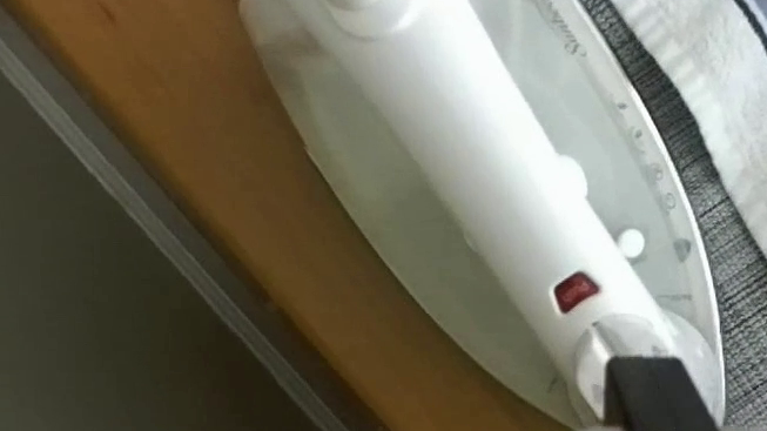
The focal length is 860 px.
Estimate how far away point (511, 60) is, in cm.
28.6
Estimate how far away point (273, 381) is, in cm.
90.1
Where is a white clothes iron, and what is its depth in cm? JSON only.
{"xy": [485, 149], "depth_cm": 21.7}
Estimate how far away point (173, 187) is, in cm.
35.5
